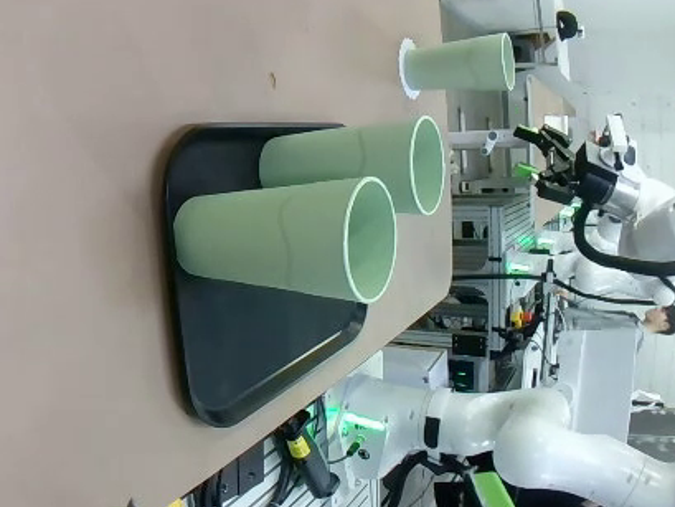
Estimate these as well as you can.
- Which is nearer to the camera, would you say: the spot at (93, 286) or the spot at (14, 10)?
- The spot at (14, 10)
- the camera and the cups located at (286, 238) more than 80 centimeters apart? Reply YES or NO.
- NO
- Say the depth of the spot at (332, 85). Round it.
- 68 centimeters
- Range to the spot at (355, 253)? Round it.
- 46 centimeters
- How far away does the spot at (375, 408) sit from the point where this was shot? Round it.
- 102 centimeters
